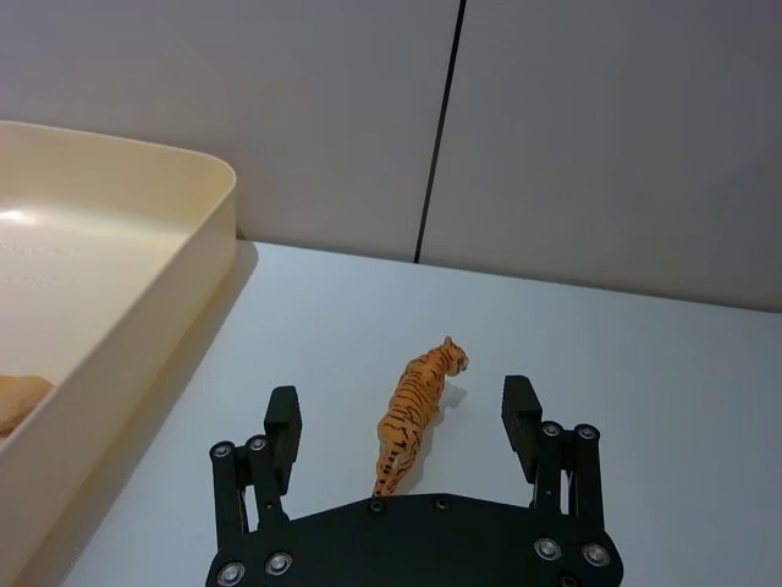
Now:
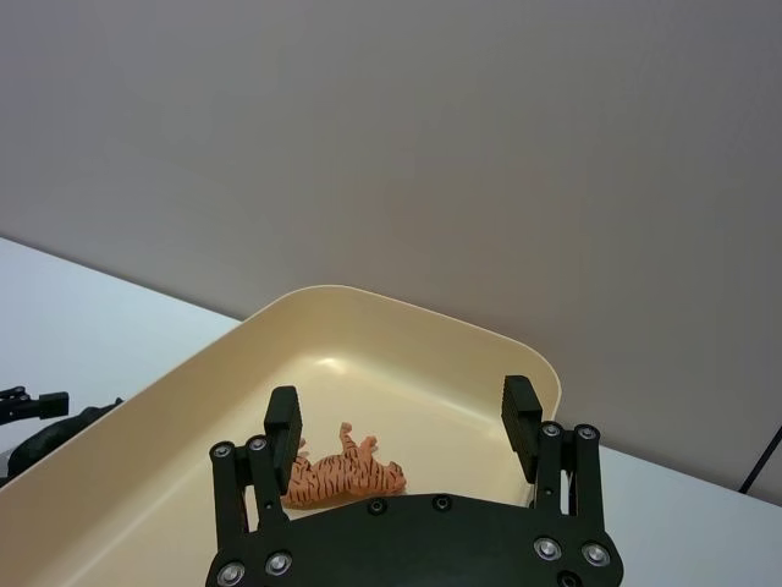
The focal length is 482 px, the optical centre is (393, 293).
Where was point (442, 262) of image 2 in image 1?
[110, 81]
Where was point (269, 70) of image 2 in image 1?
out of view
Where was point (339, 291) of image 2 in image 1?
[0, 129]
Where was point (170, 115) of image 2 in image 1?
out of view
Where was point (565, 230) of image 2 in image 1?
[216, 29]
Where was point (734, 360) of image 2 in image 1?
[382, 141]
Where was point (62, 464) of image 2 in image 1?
out of view
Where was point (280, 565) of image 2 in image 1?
on the gripper
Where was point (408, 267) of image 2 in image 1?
[76, 92]
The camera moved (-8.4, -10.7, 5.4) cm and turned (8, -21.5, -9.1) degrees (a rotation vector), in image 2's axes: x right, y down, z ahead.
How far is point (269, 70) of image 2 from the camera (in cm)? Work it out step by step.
Match in image 1: out of view, so can't triangulate
Depth by eye ~ 38.3 cm
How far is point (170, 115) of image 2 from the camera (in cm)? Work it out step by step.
Match in image 1: out of view, so can't triangulate
Depth by eye ~ 44.6 cm
